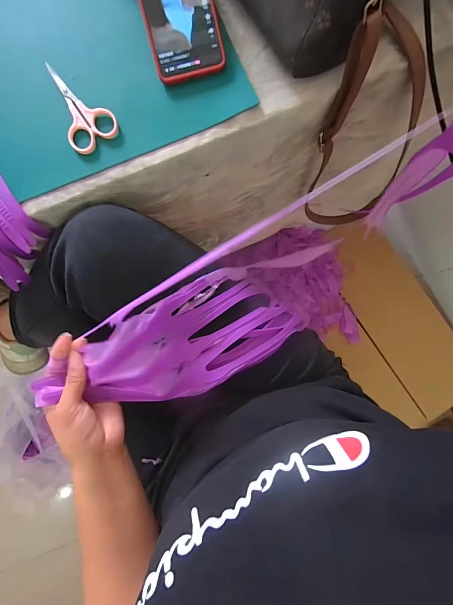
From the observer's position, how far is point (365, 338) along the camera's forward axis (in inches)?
32.59

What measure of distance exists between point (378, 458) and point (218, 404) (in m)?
0.225

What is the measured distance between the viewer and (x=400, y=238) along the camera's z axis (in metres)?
0.877

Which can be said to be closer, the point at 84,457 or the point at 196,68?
the point at 84,457

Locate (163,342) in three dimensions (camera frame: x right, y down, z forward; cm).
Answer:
(-7.3, 4.6, 35.8)

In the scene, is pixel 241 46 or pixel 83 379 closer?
pixel 83 379

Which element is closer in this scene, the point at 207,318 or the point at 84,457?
the point at 84,457

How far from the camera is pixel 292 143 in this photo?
0.400m

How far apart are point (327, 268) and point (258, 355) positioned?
0.473 meters

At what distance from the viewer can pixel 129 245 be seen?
347 mm

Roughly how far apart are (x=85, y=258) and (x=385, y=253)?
2.594 feet

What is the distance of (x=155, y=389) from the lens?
35.0cm

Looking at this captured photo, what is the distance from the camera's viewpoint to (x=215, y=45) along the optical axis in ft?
1.131

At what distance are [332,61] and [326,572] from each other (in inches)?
17.42

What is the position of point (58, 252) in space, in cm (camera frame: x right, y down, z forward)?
(-19.1, -5.7, 35.1)

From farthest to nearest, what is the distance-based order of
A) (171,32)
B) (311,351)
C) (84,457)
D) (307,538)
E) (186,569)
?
(311,351) → (171,32) → (84,457) → (186,569) → (307,538)

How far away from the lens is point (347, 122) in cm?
42.6

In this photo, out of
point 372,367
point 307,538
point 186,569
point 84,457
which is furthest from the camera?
point 372,367

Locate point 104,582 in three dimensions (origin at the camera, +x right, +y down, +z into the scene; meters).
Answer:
(-0.128, 0.292, 0.323)

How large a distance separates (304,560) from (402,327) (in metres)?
0.805

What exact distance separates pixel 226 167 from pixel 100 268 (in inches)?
8.12

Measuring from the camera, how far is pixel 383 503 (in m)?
0.193

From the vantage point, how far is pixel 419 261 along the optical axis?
0.847 metres
